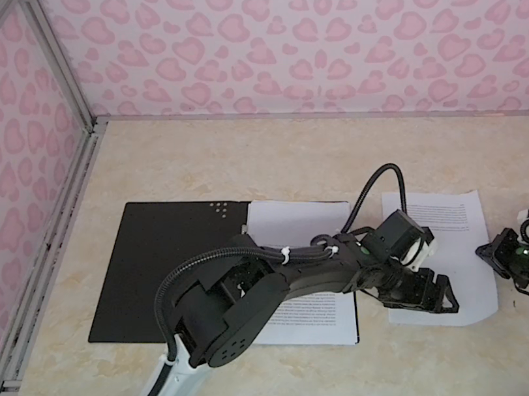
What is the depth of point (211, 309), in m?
0.544
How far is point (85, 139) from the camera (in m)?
1.258
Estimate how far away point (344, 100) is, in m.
1.235
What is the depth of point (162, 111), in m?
1.258
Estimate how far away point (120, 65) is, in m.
1.150
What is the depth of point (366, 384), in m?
0.830
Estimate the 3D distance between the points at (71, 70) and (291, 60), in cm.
51.7
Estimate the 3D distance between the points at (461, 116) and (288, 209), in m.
0.519
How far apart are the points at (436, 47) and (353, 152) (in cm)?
30.8
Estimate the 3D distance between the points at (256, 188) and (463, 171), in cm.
47.9
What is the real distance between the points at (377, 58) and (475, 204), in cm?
39.6
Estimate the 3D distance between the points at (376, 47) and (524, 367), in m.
0.707
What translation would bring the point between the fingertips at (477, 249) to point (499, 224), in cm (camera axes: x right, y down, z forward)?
6.5, -4.4, 5.2
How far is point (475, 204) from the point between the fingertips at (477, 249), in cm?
11.4
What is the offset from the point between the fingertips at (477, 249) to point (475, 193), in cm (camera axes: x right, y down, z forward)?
2.9, -10.7, 8.9
